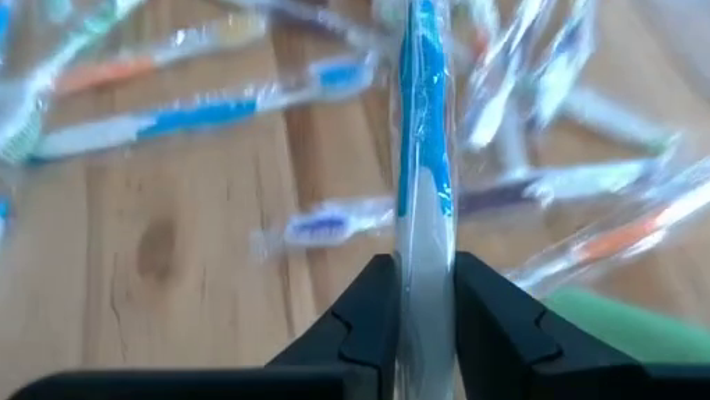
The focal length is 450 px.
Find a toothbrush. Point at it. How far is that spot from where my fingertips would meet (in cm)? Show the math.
Where the fingertips would meet: pixel (429, 268), depth ~ 10.9 cm
Toothbrush: pixel (234, 31), depth ~ 26.4 cm
Ahead = object depth - fingertip depth = 26.4 - 10.9 = 15.5 cm
Right of the fingertips ~ -10.0 cm
Down from the fingertips ~ -11.2 cm
Total distance = sqrt(ahead**2 + right**2 + down**2) = sqrt(15.5**2 + (-10.0)**2 + (-11.2)**2) = 21.6 cm
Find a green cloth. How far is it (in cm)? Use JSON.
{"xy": [659, 339], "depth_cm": 18.4}
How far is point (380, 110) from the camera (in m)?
0.248
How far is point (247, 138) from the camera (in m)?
0.231
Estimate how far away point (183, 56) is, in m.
0.255
